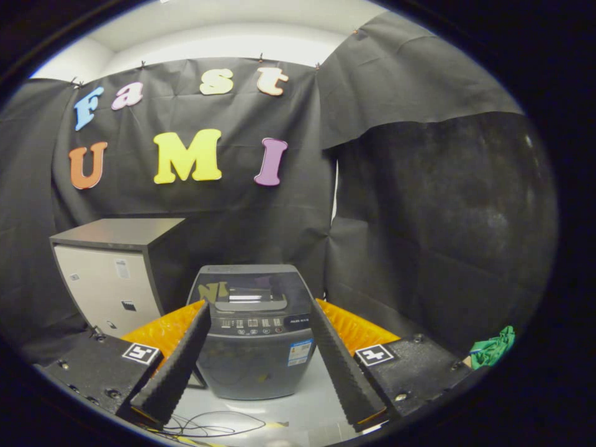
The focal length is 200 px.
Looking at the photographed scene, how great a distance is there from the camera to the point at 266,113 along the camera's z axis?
0.93m

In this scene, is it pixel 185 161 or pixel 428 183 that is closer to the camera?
pixel 428 183

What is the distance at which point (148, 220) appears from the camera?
0.58 meters

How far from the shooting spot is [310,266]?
111.2 cm

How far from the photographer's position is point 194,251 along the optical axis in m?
0.96

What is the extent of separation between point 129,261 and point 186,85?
1.10 meters

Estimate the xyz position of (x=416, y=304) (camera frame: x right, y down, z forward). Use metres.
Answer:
(0.461, 0.335, 0.586)

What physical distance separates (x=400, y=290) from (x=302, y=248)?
60.3cm

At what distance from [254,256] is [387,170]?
84.2 cm

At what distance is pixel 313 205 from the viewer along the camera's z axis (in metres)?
1.07

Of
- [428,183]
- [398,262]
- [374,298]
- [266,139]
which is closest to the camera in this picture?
[428,183]

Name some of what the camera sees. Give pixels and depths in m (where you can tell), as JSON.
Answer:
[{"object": "grey cabinet", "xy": [113, 282], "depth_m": 0.315}, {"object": "crumpled green garment", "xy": [492, 349]}, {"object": "small grey top-loading washing machine", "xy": [253, 329]}]

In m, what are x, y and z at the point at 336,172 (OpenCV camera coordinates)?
(0.214, -0.312, 1.046)

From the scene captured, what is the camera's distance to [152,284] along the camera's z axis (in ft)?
1.16

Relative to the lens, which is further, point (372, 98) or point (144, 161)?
point (144, 161)

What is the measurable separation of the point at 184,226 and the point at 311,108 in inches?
39.62

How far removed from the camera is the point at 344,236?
3.264ft

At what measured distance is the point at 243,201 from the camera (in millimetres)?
998
